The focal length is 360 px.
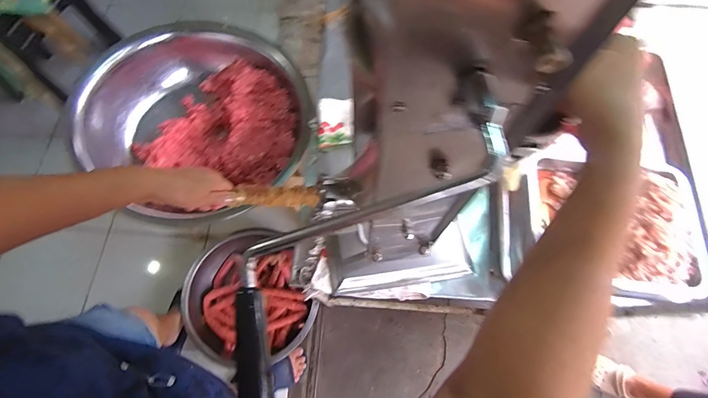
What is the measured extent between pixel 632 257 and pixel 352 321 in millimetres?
933

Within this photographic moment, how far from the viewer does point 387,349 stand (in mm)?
1292

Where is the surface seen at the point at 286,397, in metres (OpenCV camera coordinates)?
(-0.225, 0.665, 1.207)

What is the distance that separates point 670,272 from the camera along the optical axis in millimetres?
638

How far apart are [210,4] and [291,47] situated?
0.60 metres

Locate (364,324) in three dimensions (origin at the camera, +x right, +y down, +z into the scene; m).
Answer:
(0.040, 0.466, 1.336)

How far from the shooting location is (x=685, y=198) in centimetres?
68.4

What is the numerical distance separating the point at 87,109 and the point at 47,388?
927 millimetres

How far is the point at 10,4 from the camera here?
112.4 cm

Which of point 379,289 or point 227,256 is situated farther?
point 227,256

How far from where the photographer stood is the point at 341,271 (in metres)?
0.68

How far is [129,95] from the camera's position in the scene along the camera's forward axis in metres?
1.01

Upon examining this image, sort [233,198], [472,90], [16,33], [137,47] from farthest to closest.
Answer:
1. [16,33]
2. [137,47]
3. [233,198]
4. [472,90]

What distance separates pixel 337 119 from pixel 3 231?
576 millimetres

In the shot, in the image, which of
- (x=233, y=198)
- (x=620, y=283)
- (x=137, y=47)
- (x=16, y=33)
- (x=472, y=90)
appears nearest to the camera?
(x=472, y=90)

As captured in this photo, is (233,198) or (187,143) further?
(187,143)

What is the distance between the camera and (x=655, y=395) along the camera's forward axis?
1.13 m

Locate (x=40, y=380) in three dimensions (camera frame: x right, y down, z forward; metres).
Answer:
(-0.204, 0.118, 0.235)

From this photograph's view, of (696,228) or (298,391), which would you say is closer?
(696,228)

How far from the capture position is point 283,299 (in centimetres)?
122.9

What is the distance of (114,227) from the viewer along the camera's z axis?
1363 millimetres

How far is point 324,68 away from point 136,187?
22.03 inches

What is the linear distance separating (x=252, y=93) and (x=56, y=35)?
0.83 m
